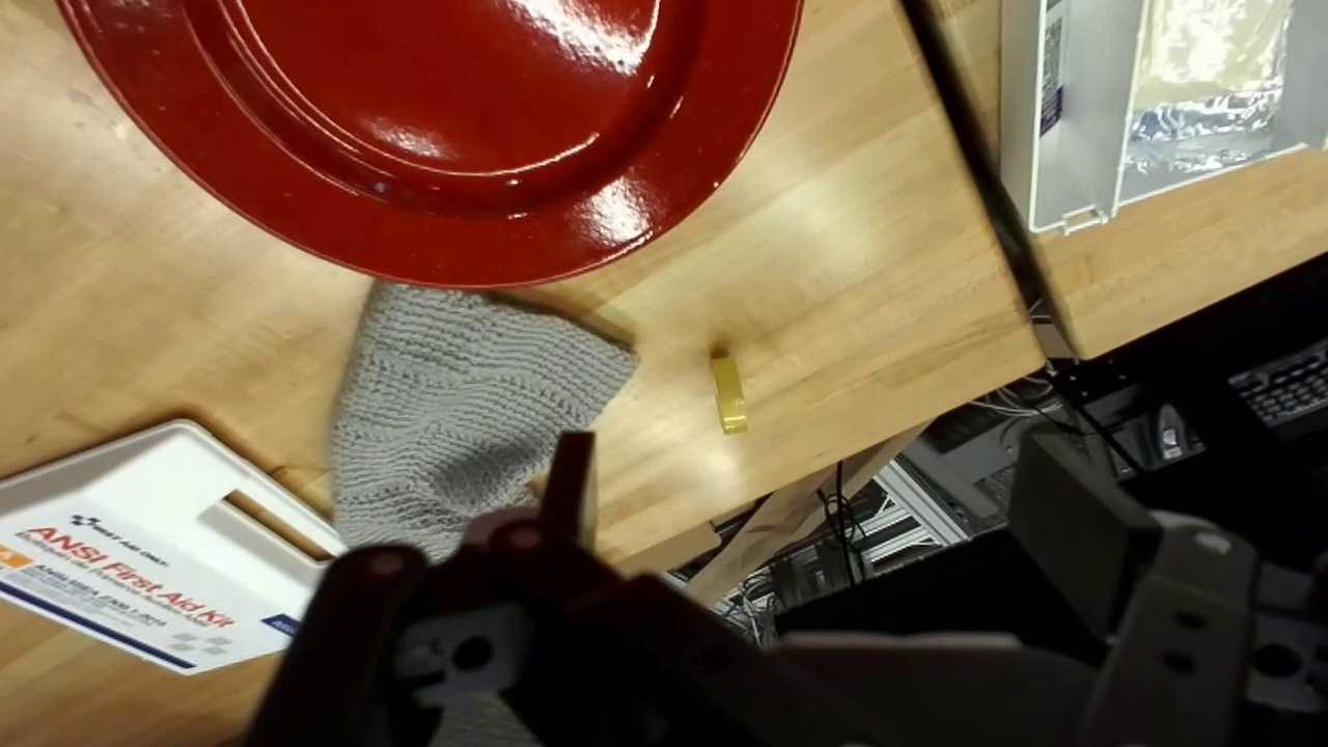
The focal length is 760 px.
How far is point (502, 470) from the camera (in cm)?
46.1
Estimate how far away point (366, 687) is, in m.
0.083
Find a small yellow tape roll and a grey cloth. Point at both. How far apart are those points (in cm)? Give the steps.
Small yellow tape roll: pixel (730, 400), depth ≈ 42.5 cm
Grey cloth: pixel (477, 377), depth ≈ 41.7 cm
Offset in the image plane ≈ 14.0 cm
Depth offset = 42.5 - 41.7 = 0.8 cm
Distance = √(offset in the image plane² + depth offset²) = √(14.0² + 0.8²) = 14.0 cm
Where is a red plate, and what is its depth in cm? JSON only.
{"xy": [468, 143], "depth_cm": 33.0}
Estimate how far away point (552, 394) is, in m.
0.441
